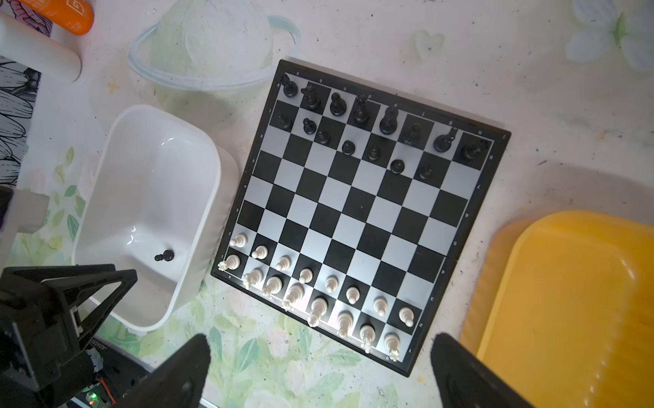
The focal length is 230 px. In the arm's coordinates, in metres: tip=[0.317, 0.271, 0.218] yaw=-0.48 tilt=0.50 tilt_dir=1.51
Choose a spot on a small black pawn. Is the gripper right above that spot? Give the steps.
Small black pawn: at (310, 125)
Going straight down, the gripper lands at: (351, 257)
Error right in the image ≈ -0.048 m
Error up in the image ≈ 0.148 m
Image right, in the arm's axes = (cos(yaw), sin(yaw)) = (cos(-0.48), sin(-0.48)) = (0.887, -0.462)
Image up, in the arm's axes = (-sin(yaw), cos(yaw)) = (0.462, 0.887)
Move = error right × image right + error up × image up = -0.048 × (0.887, -0.462) + 0.148 × (0.462, 0.887) = (0.026, 0.153) m
New position = tip + move = (0.317, 0.271) + (0.026, 0.153) = (0.343, 0.424) m
Length of the move = √(0.026² + 0.153²) = 0.155 m
Lined up (within 0.02 m)? 0.155 ≥ 0.02, so no
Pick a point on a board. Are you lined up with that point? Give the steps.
Board: at (359, 223)
Going straight down, the gripper lands at: (351, 257)
Error right in the image ≈ 0.009 m
Error up in the image ≈ 0.039 m
Image right, in the arm's axes = (cos(yaw), sin(yaw)) = (cos(-0.48), sin(-0.48)) = (0.887, -0.462)
Image up, in the arm's axes = (-sin(yaw), cos(yaw)) = (0.462, 0.887)
Move = error right × image right + error up × image up = 0.009 × (0.887, -0.462) + 0.039 × (0.462, 0.887) = (0.026, 0.030) m
New position = tip + move = (0.317, 0.271) + (0.026, 0.030) = (0.343, 0.301) m
Length of the move = √(0.026² + 0.030²) = 0.040 m
Lined up (within 0.02 m)? 0.040 ≥ 0.02, so no
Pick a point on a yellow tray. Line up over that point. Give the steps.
Yellow tray: at (559, 325)
Going straight down, the gripper lands at: (351, 257)
Error right in the image ≈ 0.226 m
Error up in the image ≈ -0.065 m
Image right, in the arm's axes = (cos(yaw), sin(yaw)) = (cos(-0.48), sin(-0.48)) = (0.887, -0.462)
Image up, in the arm's axes = (-sin(yaw), cos(yaw)) = (0.462, 0.887)
Move = error right × image right + error up × image up = 0.226 × (0.887, -0.462) + (-0.065) × (0.462, 0.887) = (0.170, -0.162) m
New position = tip + move = (0.317, 0.271) + (0.170, -0.162) = (0.487, 0.109) m
Length of the move = √(0.170² + (-0.162)²) = 0.235 m
Lined up before the move (within 0.02 m)? 0.235 ≥ 0.02, so no
